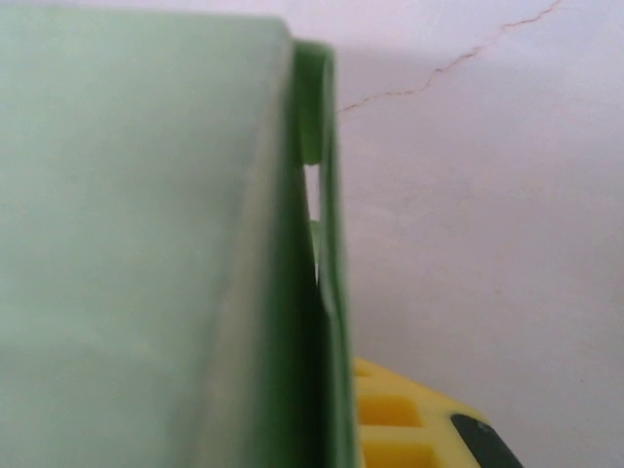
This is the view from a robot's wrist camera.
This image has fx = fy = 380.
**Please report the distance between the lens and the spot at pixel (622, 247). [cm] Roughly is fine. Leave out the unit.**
11

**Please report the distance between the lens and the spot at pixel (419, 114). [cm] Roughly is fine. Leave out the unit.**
13

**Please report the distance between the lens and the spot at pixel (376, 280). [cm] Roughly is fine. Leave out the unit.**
12

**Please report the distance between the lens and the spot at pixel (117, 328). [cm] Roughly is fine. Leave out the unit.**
12

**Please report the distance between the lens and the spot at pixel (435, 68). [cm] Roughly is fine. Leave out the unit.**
13

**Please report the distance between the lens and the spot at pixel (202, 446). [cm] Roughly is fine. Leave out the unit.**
6

